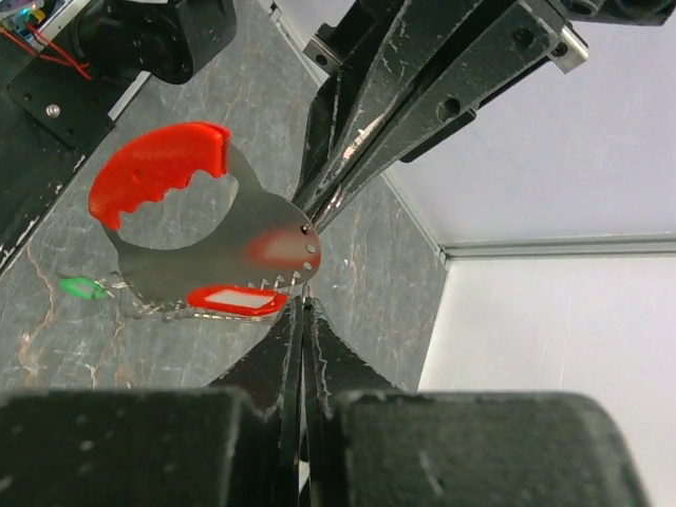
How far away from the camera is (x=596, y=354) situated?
2.598 feet

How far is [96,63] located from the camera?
38.7cm

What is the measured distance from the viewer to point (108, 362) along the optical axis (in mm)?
413

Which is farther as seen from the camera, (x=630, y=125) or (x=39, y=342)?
(x=630, y=125)

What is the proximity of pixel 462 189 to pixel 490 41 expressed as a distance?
75.2cm

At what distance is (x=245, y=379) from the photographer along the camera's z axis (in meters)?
0.08

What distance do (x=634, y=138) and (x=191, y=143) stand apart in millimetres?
712

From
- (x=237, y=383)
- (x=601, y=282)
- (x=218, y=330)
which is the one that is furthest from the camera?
(x=601, y=282)

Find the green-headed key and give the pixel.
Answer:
(83, 286)

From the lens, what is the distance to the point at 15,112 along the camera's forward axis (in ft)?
1.16

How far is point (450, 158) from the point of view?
831 mm

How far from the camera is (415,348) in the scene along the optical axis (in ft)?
2.90

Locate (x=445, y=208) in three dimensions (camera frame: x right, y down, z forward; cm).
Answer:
(21.8, -9.2, 95.5)

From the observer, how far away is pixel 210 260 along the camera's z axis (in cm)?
18.4

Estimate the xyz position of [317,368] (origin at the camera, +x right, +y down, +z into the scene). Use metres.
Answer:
(-0.004, 0.022, 0.089)

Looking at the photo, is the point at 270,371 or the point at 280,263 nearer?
the point at 270,371

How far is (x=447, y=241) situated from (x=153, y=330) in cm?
74.7

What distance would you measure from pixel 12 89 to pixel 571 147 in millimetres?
728
